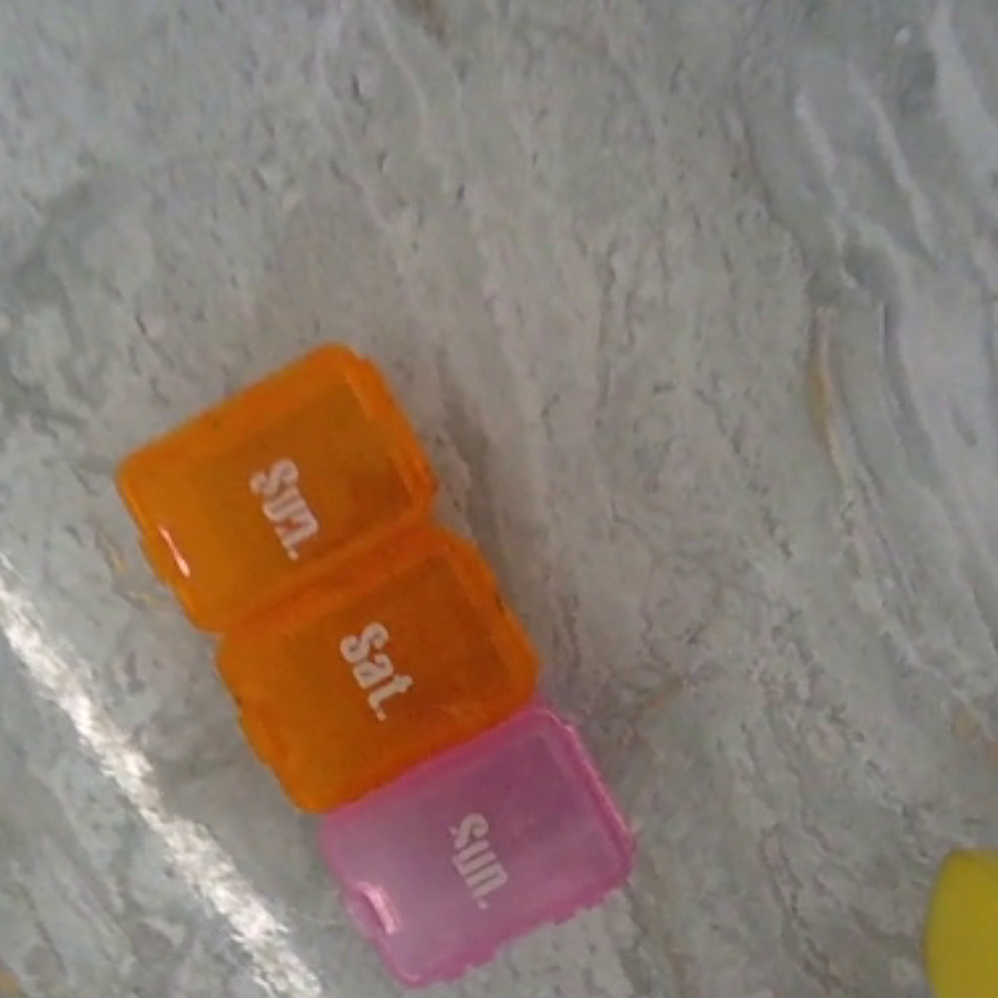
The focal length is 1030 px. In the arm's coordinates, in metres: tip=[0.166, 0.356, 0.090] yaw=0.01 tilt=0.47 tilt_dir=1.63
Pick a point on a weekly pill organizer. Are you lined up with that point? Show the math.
Weekly pill organizer: at (378, 664)
Going straight down, the gripper lands at: (433, 783)
Offset right in the picture ~ -0.008 m
Offset up in the picture ~ 0.017 m
Picture right, in the arm's axes = (cos(yaw), sin(yaw)) = (cos(0.01), sin(0.01)) = (1.000, 0.010)
Picture up, in the arm's axes = (-sin(yaw), cos(yaw)) = (-0.010, 1.000)
Move = offset right * picture right + offset up * picture up = -0.008 * (1.000, 0.010) + 0.017 * (-0.010, 1.000) = (-0.008, 0.017) m
Goal = tip + move = (0.166, 0.356) + (-0.008, 0.017) = (0.158, 0.373) m
Distance to move = sqrt((-0.008)**2 + 0.017**2) = 0.019 m
Lined up (within 0.02 m)? 0.019 < 0.02, so yes
